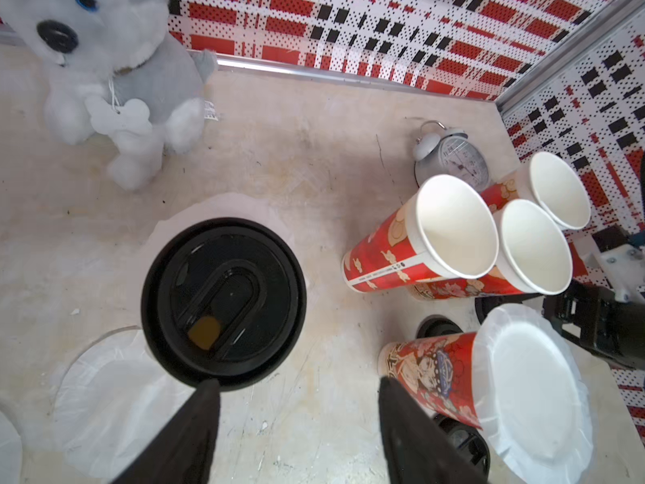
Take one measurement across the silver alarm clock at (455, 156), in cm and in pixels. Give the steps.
Actual size ≈ 12.5 cm
Edges: (413, 153), (484, 159)
Size in the image = √((484 - 413)² + (159 - 153)²) = 71 px
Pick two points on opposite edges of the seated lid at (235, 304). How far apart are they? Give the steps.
Actual size ≈ 8.8 cm
Edges: (142, 290), (304, 316)
Size in the image = √((304 - 142)² + (316 - 290)²) = 164 px
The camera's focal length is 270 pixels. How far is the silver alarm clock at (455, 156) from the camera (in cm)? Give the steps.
Distance = focal length · actual size / size in the image = 270 · 12.5 / 71 = 47.5 cm
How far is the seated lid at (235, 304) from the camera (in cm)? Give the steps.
Distance = focal length · actual size / size in the image = 270 · 8.8 / 164 = 14.5 cm
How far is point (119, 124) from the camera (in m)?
0.257
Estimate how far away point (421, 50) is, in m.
0.528
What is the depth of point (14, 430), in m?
0.233
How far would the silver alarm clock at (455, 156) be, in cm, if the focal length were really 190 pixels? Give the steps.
Distance = focal length · actual size / size in the image = 190 · 12.5 / 71 = 33.5 cm
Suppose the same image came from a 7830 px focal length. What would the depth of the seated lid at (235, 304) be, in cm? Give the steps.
Distance = focal length · actual size / size in the image = 7830 · 8.8 / 164 = 420.1 cm
